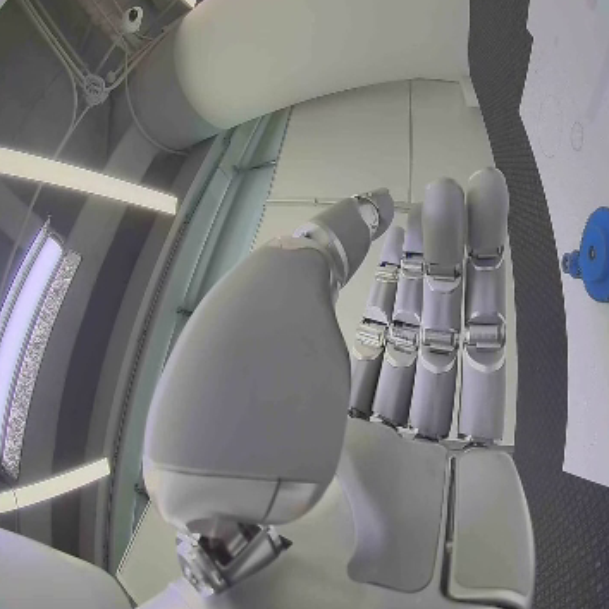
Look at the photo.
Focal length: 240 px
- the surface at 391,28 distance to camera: 78.9 cm.
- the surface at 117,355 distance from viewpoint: 118.3 cm.
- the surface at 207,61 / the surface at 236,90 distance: 24.8 cm.
